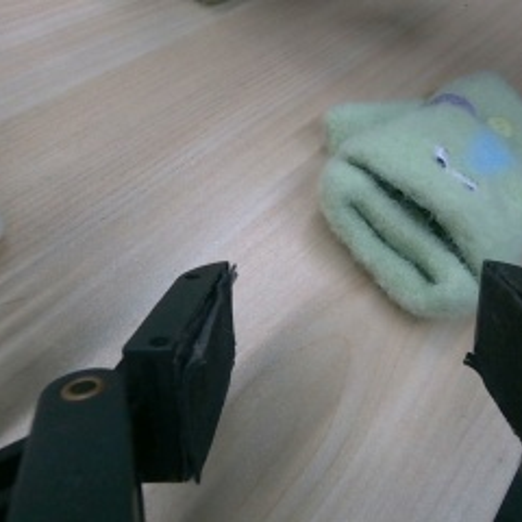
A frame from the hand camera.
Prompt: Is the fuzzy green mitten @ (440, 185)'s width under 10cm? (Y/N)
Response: Y.

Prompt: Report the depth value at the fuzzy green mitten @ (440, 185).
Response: 5.6in, roughly.

